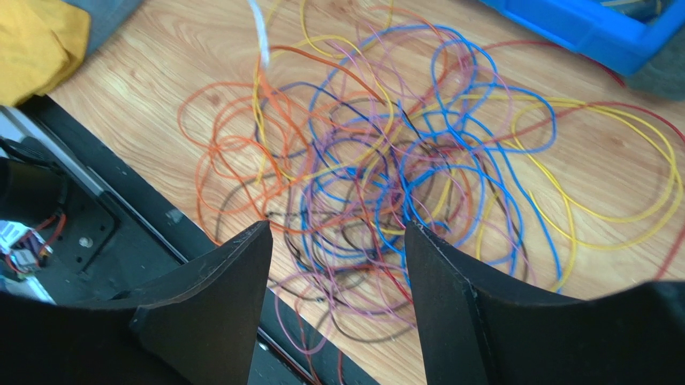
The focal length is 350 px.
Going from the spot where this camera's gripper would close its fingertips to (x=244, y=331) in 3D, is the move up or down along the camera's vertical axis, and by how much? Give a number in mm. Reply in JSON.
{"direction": "down", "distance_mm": 27}

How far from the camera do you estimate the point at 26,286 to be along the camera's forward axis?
0.377 metres

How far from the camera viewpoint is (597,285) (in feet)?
0.811

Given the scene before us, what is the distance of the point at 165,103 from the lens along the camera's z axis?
1.290 ft

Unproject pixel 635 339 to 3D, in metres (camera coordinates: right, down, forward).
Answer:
(0.032, 0.016, 0.036)

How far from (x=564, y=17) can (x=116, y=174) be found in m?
0.471

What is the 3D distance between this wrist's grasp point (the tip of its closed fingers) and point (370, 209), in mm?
150

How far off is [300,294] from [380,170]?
0.422 feet

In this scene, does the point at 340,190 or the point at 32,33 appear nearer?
the point at 340,190

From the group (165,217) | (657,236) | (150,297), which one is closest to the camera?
(150,297)

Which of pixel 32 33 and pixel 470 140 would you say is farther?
pixel 32 33

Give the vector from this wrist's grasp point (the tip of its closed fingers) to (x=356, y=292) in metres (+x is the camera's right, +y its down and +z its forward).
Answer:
(0.016, 0.067, 0.138)

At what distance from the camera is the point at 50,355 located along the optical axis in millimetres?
41

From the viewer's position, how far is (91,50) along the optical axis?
0.436 m

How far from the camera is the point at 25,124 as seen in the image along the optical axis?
0.441 meters

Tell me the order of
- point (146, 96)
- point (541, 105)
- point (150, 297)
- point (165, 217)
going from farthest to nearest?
point (146, 96) → point (165, 217) → point (541, 105) → point (150, 297)

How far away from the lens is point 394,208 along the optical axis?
0.289 meters

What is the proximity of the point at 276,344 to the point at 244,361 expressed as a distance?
0.212 m

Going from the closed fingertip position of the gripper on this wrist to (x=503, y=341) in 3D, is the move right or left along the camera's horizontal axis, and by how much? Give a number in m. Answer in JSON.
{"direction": "right", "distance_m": 0.029}

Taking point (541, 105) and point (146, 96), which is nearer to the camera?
point (541, 105)

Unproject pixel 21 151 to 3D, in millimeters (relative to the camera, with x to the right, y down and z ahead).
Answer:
(-375, -47, 404)

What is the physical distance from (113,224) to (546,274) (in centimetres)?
40.7

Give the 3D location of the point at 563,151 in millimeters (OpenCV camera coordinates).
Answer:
(181, -32, 274)

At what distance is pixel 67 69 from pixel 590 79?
0.576m

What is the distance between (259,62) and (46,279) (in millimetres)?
331

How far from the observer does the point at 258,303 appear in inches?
4.93

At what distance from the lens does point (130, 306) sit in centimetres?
6.1
